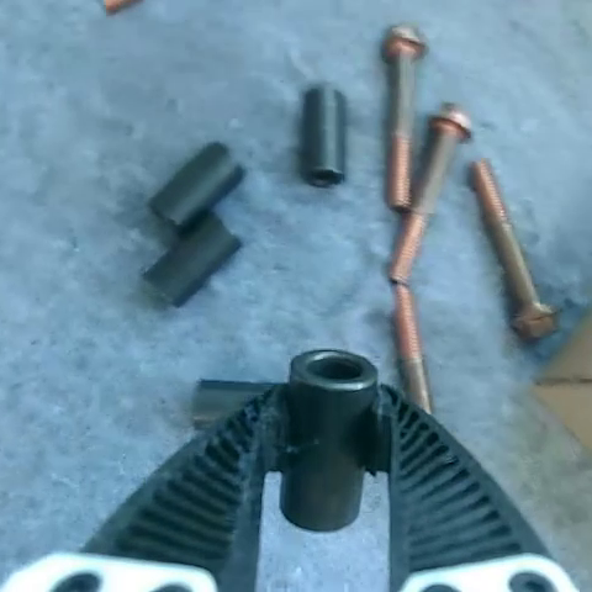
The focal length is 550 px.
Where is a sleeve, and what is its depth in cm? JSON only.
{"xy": [327, 476], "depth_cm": 11.8}
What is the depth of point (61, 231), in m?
0.207
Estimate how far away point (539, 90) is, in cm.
24.6
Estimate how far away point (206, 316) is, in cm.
20.9
